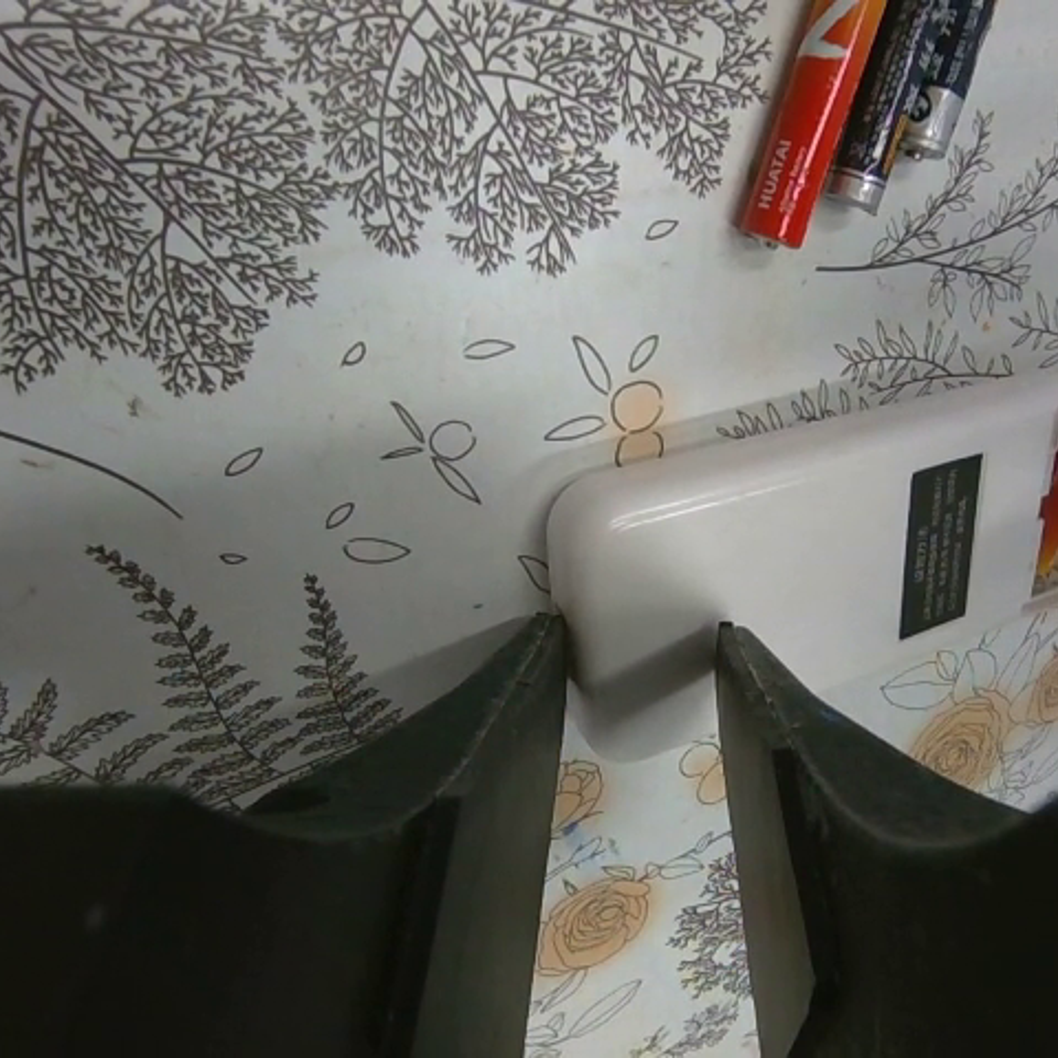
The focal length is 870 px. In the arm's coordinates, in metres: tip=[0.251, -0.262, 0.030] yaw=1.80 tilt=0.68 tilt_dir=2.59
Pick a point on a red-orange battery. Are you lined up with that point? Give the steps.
Red-orange battery: at (838, 34)
Spot straight below the gripper: (640, 641)
Error right in the picture ≈ 0.032 m
Error up in the picture ≈ 0.094 m
Picture right, in the arm's axes = (cos(yaw), sin(yaw)) = (cos(1.80), sin(1.80)) = (-0.227, 0.974)
Picture up, in the arm's axes = (-sin(yaw), cos(yaw)) = (-0.974, -0.227)
Move = error right × picture right + error up × picture up = 0.032 × (-0.227, 0.974) + 0.094 × (-0.974, -0.227) = (-0.099, 0.010) m
Goal = tip + move = (0.251, -0.262) + (-0.099, 0.010) = (0.152, -0.252) m
Distance to move = √((-0.099)² + 0.010²) = 0.100 m
Lined up (within 0.02 m)? 0.100 ≥ 0.02, so no
